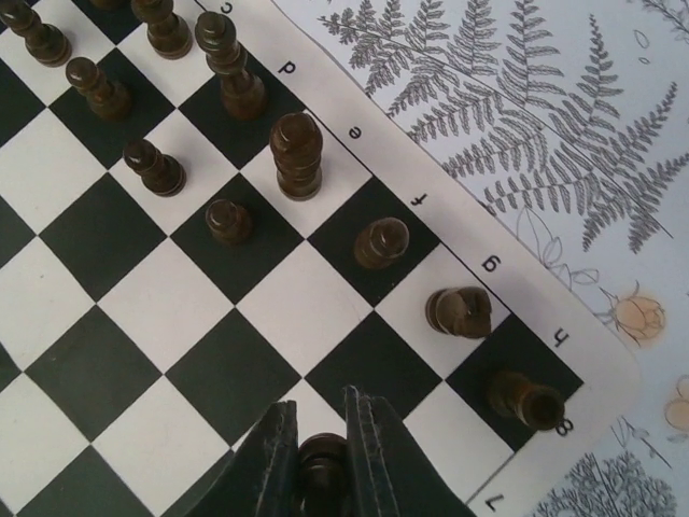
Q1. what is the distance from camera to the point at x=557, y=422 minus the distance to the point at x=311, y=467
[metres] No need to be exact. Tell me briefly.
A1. It's 0.08 metres deeper.

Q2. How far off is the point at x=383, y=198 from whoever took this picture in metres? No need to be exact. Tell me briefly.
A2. The point at x=383, y=198 sits about 0.18 metres away.

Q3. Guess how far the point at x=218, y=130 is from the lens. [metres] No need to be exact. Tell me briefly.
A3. It's 0.18 metres away.

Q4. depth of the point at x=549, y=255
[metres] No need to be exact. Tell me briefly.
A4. Looks like 0.18 metres.

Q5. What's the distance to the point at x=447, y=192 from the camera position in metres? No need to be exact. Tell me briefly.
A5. Roughly 0.18 metres from the viewpoint.

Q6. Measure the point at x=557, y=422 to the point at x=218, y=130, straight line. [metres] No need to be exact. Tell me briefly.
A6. 0.16 metres

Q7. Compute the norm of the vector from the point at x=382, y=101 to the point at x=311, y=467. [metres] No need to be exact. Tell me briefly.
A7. That's roughly 0.16 metres.

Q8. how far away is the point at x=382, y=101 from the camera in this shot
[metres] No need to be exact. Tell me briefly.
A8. Its depth is about 0.19 metres.

